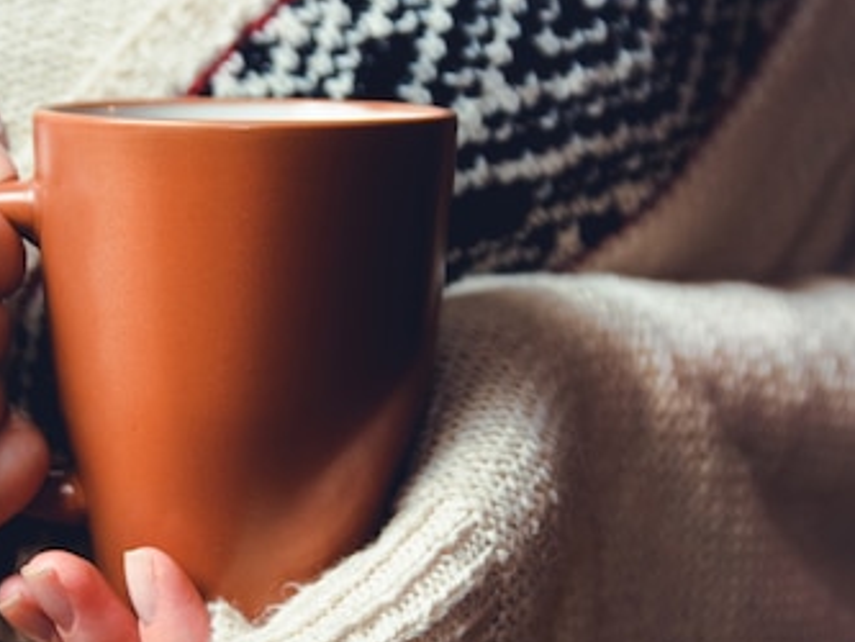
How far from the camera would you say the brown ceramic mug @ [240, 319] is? ~46.0cm
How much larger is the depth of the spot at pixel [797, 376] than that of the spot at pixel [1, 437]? ~8.6cm
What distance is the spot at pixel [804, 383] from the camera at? ~58.4cm
